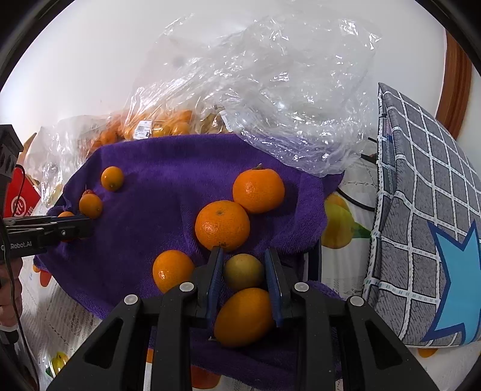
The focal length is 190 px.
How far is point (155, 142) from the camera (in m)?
0.219
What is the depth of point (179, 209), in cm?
17.3
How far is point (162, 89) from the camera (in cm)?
27.2
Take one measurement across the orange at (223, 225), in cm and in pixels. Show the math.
True span ~ 4.1 cm
Edges: (195, 223), (249, 227)
Span in the image = sqrt((249 - 195)**2 + (227 - 223)**2) = 54 px
